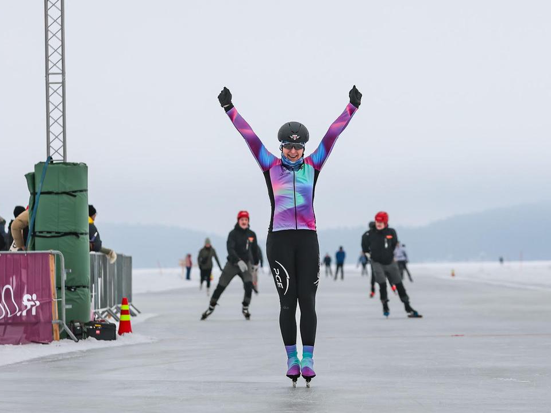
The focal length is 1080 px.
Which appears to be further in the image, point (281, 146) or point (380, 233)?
point (380, 233)

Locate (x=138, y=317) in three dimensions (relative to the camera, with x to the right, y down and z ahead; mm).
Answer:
(-2611, 2117, 20675)

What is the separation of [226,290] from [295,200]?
31.5 metres

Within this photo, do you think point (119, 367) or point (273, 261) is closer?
point (273, 261)

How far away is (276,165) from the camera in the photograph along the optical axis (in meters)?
8.73

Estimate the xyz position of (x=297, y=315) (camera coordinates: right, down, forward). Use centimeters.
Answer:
(41, 199, 1982)

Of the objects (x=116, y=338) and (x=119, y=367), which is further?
(x=116, y=338)

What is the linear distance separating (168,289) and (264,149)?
33.0 meters

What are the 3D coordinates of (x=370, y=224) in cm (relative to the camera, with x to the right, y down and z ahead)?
(206, 40, 2332)

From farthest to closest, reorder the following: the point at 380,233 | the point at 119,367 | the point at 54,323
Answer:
the point at 380,233, the point at 54,323, the point at 119,367

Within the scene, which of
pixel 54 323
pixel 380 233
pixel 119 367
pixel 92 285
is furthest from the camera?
pixel 380 233

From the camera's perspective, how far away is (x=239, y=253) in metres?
19.4

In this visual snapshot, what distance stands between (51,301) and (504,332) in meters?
6.21

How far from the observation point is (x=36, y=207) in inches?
548

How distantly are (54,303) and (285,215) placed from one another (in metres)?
5.64

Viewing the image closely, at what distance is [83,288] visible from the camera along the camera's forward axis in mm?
14032

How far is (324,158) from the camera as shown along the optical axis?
29.0 feet

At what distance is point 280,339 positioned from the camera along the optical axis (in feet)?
46.4

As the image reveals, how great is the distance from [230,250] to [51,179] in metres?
5.94

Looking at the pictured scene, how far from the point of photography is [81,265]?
14.0m

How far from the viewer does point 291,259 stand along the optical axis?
860cm

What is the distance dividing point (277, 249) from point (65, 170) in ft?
19.7

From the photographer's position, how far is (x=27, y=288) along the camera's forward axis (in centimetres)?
1309
